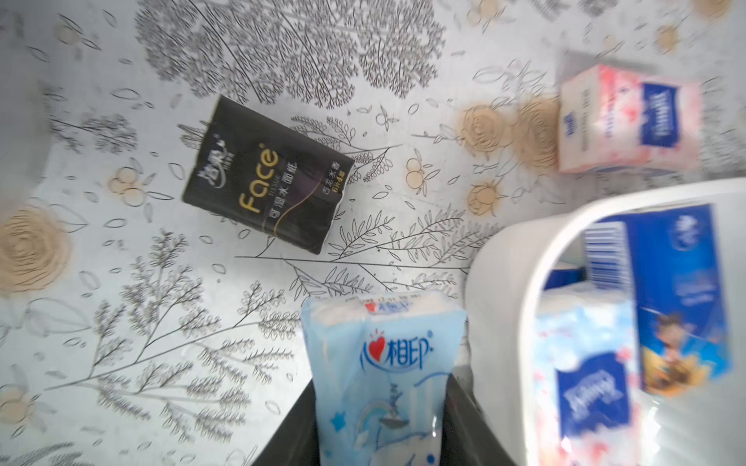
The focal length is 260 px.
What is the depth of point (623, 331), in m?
0.107
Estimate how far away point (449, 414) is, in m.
0.072
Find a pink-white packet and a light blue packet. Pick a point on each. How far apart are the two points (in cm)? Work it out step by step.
Pink-white packet: pixel (630, 117), depth: about 14.3 cm
Light blue packet: pixel (382, 342), depth: about 7.5 cm
Offset in the image plane: about 16.3 cm
Depth offset = 14.3 - 7.5 = 6.8 cm
Total distance = sqrt(offset in the image plane^2 + depth offset^2) = sqrt(16.3^2 + 6.8^2) = 17.7 cm
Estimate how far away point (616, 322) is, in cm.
10.6
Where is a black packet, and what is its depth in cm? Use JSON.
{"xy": [268, 177], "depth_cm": 11.4}
